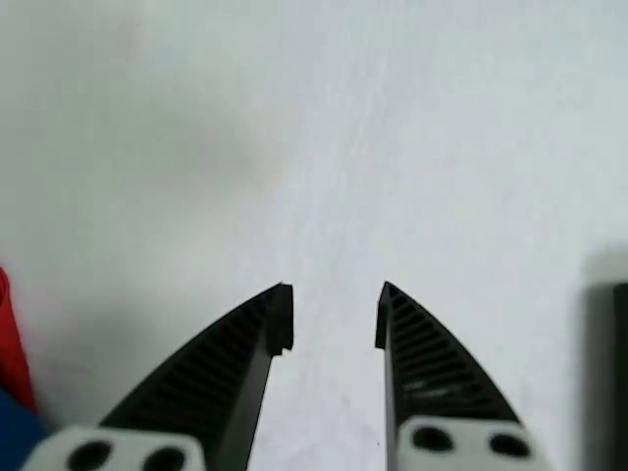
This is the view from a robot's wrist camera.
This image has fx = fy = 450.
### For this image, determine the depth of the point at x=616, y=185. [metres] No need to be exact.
0.18 m

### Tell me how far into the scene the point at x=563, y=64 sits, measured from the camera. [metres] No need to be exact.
0.18 m

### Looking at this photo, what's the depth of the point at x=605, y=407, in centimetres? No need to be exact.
20 cm

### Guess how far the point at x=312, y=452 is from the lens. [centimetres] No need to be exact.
20 cm

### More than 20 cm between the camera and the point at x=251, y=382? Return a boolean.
false

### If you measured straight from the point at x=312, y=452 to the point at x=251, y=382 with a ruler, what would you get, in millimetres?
115 mm

